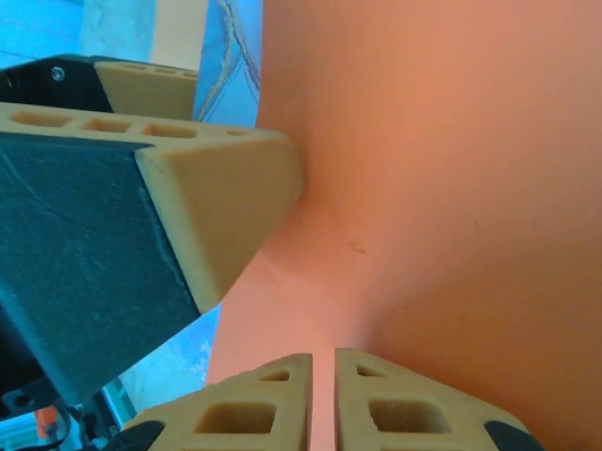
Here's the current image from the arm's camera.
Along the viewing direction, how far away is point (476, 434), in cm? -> 6.1
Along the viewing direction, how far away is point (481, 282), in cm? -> 7.6
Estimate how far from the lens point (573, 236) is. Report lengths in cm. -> 6.5
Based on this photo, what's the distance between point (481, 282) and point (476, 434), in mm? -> 25
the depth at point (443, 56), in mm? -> 79
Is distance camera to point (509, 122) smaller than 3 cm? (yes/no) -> no
